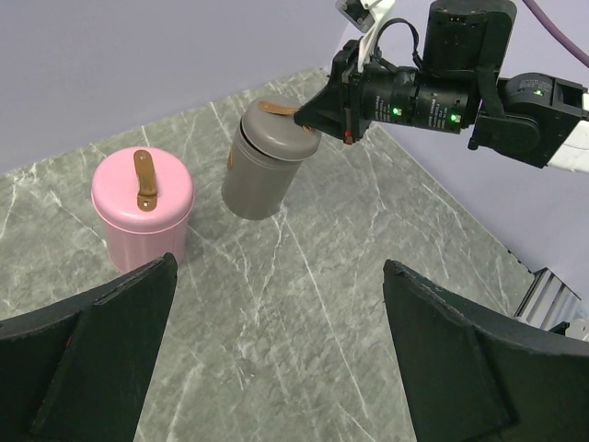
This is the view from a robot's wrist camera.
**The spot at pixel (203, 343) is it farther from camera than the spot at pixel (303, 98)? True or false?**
false

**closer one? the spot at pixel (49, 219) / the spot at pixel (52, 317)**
the spot at pixel (52, 317)

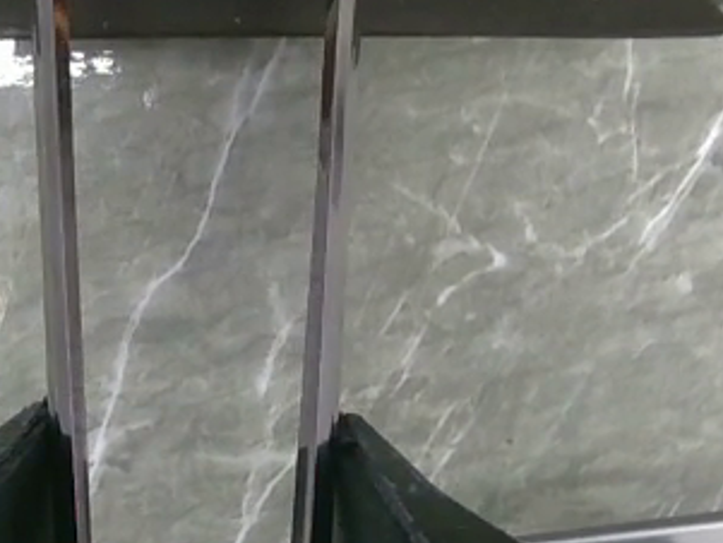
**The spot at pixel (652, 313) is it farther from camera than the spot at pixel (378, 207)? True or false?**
true

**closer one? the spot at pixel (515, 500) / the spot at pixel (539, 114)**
the spot at pixel (539, 114)

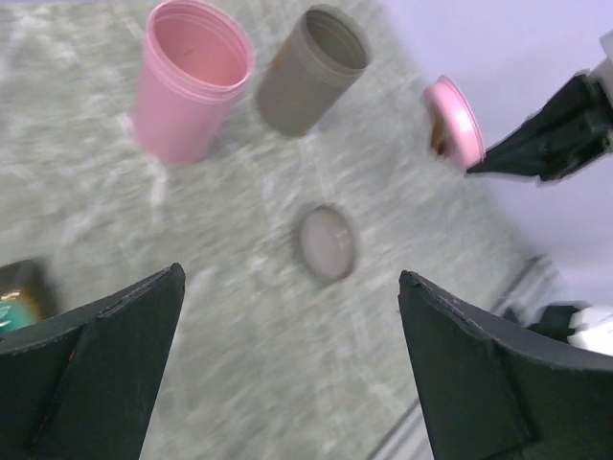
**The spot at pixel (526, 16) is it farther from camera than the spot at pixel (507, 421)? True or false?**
true

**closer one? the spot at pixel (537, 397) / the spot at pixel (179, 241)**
the spot at pixel (537, 397)

